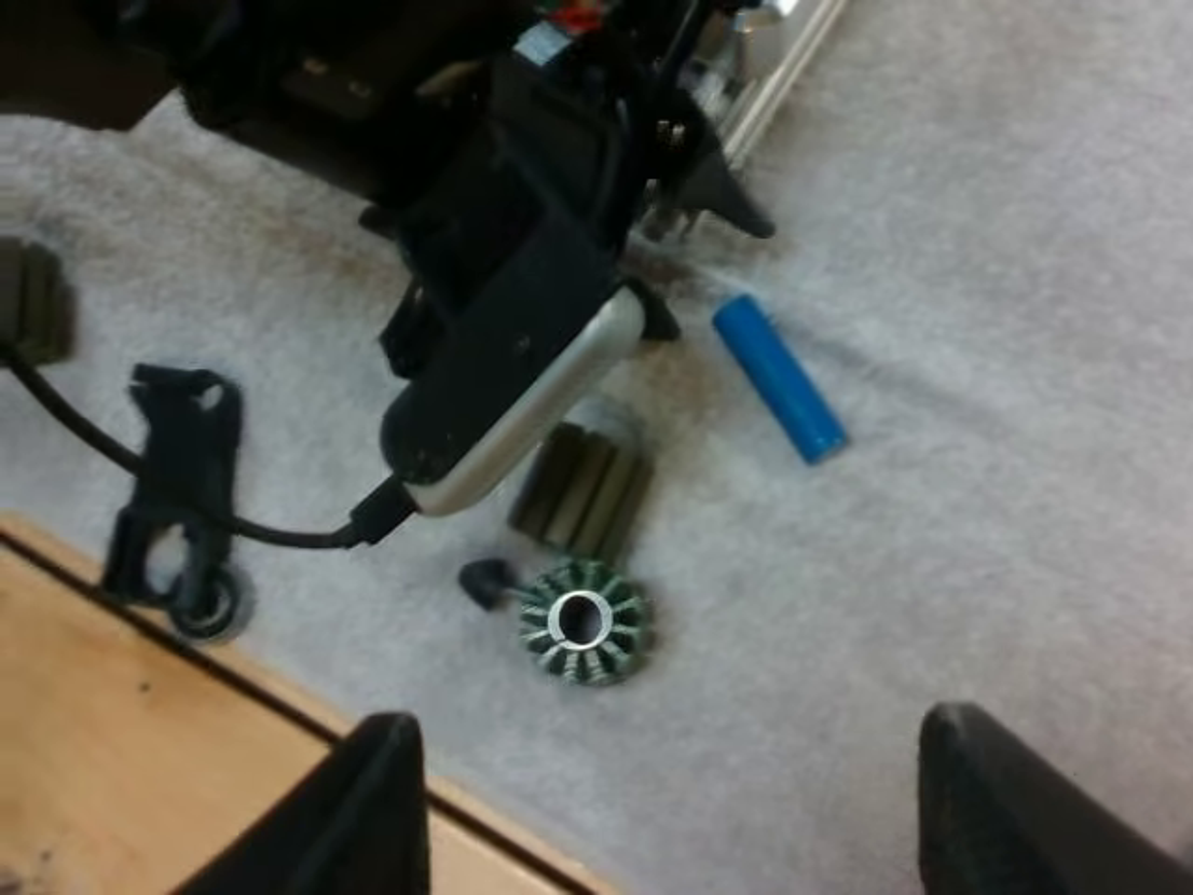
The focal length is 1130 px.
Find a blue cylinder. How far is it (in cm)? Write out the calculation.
Pixel: (752, 340)
Endpoints: (728, 304), (831, 454)
Apparent size = sqrt((831 - 728)^2 + (454 - 304)^2) = 182 px
Physical size ≈ 6.6 cm
Depth = focal length * physical size / apparent size = 1130 * 6.6 / 182 = 41.0 cm
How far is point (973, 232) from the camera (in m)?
0.417
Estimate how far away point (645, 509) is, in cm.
41.0
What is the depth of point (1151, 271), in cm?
40.5
